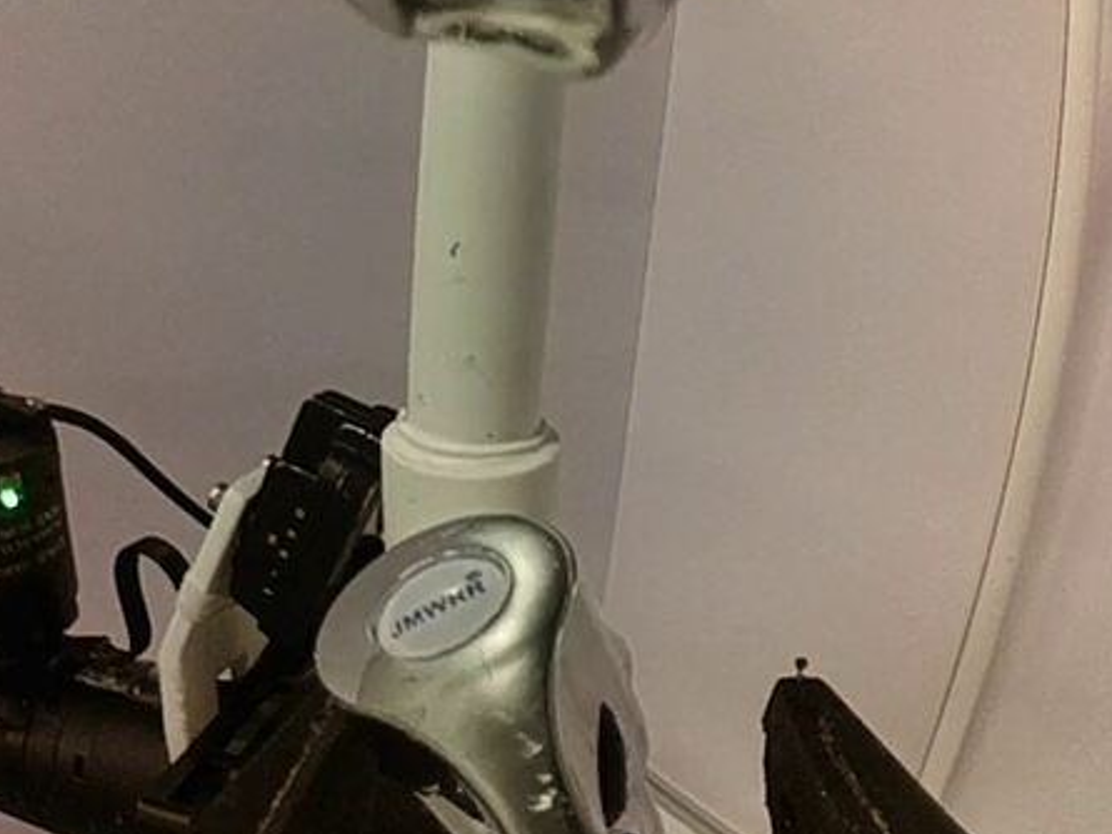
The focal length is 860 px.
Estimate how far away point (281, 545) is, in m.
0.162
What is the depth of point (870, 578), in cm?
70.4
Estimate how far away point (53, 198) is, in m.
0.565
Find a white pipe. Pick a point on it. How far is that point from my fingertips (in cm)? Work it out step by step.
Where the fingertips would meet: at (582, 723), depth ≈ 9.4 cm
White pipe: at (473, 448), depth ≈ 14.6 cm
Forward = object depth - fingertip depth = 14.6 - 9.4 = 5.2 cm
Right of the fingertips ≈ -1.8 cm
Down from the fingertips ≈ -2.5 cm
Total distance = sqrt(forward^2 + right^2 + down^2) = sqrt(5.2^2 + (-1.8)^2 + (-2.5)^2) = 6.0 cm
